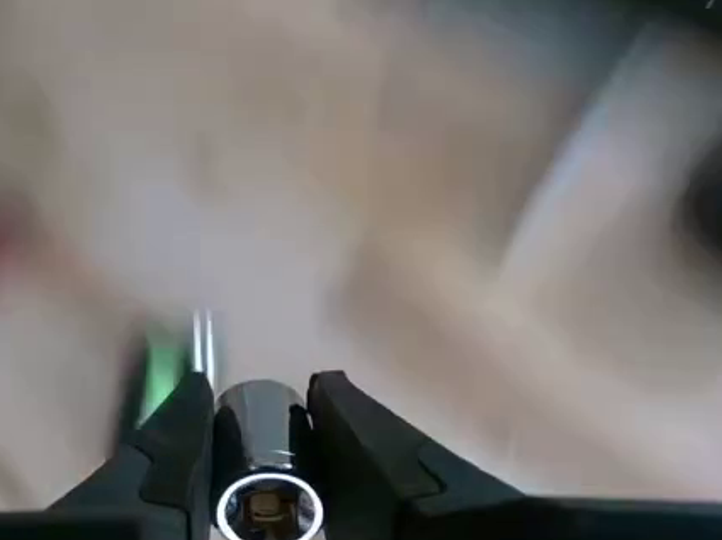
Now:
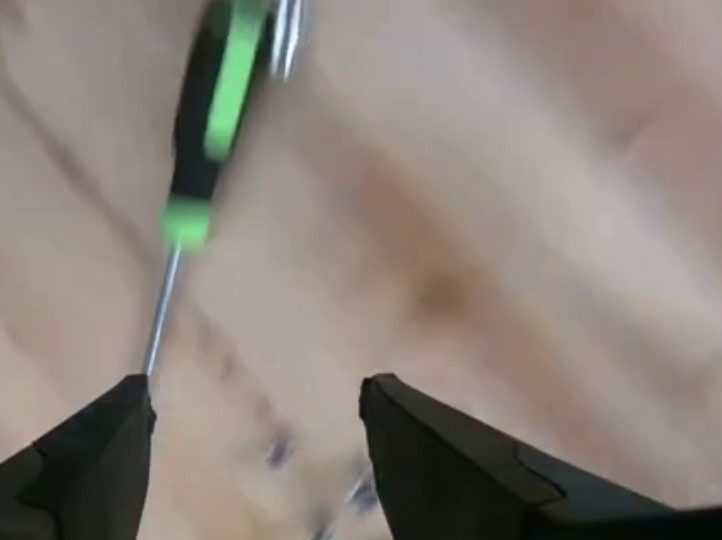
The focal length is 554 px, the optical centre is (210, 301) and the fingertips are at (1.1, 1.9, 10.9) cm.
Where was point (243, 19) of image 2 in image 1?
[161, 362]
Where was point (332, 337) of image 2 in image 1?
out of view
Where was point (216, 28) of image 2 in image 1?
[139, 373]
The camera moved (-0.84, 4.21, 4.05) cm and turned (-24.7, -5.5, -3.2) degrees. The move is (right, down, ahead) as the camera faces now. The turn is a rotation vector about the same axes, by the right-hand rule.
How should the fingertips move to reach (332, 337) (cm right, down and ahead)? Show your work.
Same point in image 1: out of view, so can't triangulate
Depth ≈ 25.9 cm
Right of the camera = (x − centre x) × depth ÷ focal length = (332 − 210) × 25.9 ÷ 554 = 5.7 cm
Down from the camera = (y − centre y) × depth ÷ focal length = (337 − 301) × 25.9 ÷ 554 = 1.7 cm
Offset = (right, down, depth) − fingertips = (5.7, 1.7, 25.9) − (1.1, 1.9, 10.9) = (4.6, -0.2, 15.0) cm
Between the fingers? no
